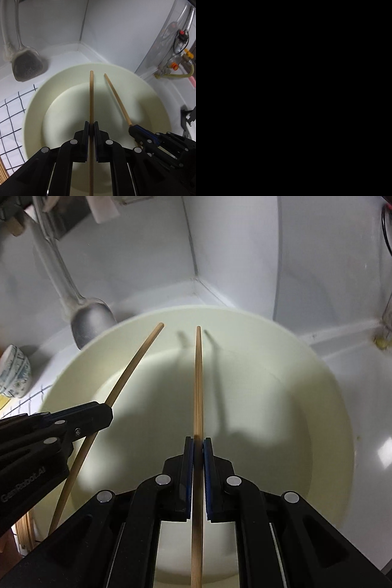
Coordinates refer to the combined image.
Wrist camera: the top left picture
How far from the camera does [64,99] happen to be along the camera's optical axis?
19.2cm

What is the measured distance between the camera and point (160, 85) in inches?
15.33

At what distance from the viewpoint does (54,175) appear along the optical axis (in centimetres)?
3.7

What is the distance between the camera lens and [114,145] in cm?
7.3

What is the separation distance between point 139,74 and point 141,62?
67mm

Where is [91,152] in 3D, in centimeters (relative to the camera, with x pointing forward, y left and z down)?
(9.9, 0.7, 6.7)

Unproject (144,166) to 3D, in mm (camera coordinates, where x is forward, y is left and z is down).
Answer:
(47, -35, 49)

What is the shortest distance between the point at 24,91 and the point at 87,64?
0.17 meters

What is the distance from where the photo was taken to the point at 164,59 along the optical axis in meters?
0.35

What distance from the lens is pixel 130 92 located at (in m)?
0.25

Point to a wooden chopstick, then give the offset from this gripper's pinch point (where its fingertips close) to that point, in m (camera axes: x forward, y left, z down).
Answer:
[91, 98], offset (0.021, 0.001, -0.039)

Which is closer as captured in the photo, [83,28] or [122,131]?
[122,131]

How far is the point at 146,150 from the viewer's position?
0.306ft

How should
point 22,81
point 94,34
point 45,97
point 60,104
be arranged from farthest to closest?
point 94,34
point 22,81
point 60,104
point 45,97

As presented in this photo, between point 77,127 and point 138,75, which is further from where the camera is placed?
point 138,75

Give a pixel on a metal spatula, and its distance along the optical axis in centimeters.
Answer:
(27, 66), 18.2 centimeters

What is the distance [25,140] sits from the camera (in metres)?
0.09

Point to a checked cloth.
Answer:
(5, 111)

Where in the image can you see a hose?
(180, 75)

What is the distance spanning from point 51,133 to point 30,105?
6.9 cm

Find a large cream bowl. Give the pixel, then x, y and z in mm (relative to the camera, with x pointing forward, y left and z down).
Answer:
(33, 105), at (119, 100, 12)

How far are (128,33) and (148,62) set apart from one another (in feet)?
0.34
